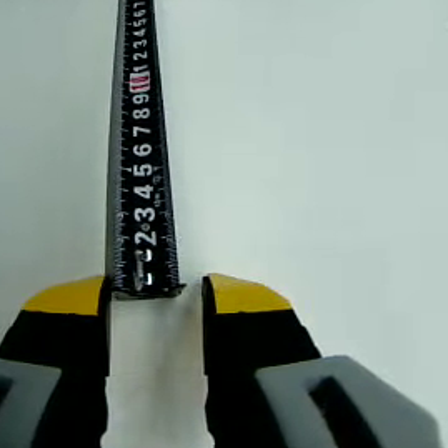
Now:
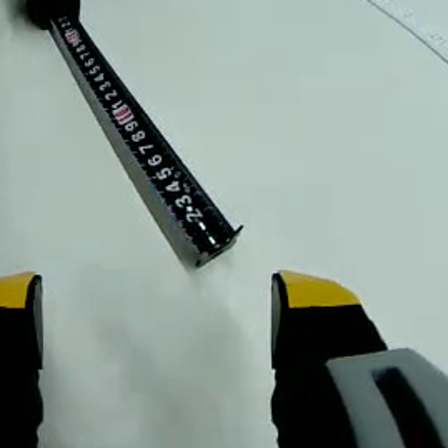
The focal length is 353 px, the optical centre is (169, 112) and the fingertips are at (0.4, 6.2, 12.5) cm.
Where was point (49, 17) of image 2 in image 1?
out of view
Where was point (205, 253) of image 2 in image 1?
[131, 290]
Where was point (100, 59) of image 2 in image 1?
[151, 13]
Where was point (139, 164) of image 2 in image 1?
[121, 146]
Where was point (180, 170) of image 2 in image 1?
[162, 175]
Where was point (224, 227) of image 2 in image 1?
[170, 272]
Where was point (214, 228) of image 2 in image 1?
[158, 266]
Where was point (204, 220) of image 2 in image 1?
[154, 250]
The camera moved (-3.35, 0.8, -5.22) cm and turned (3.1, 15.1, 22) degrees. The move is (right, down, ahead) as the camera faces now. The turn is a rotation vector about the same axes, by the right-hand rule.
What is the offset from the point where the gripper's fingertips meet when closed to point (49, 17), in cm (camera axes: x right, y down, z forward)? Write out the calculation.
Same point in image 1: out of view, so can't triangulate
Estimated depth ≈ 29.3 cm
Right of the camera ≈ -10.7 cm
Down from the camera ≈ -8.4 cm
Offset = (right, down, depth) − fingertips = (-10.7, -8.4, 29.3) − (0.4, 6.2, 12.5) = (-11.1, -14.6, 16.8) cm
If I closed now, would that point be between the fingertips? no
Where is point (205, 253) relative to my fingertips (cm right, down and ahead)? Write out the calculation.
Same point in image 1: (131, 290)
Lens distortion: large, but it mostly cancels out here
Without the rotation = (131, 290) rotated by (-3.1, -15.1, -22) degrees = (112, 342)
Parallax in x = 112 − 205 = -93 px
Pixels from centre = 112 − 169 = -57 px
Depth = (focal length × move right − pixels from centre × move ahead) ÷ parallax = (353 × (-3.35) − (-57) × (-5.22)) ÷ (-93) = (-1182.55 − 297.54) ÷ (-93) = -1480.09 ÷ (-93) = 15.9 cm
Right of the camera ≈ 1.7 cm
Down from the camera ≈ 6.8 cm
Offset = (right, down, depth) − fingertips = (1.7, 6.8, 15.9) − (0.4, 6.2, 12.5) = (1.3, 0.6, 3.4) cm
If I closed now, would that point be between the fingertips? no
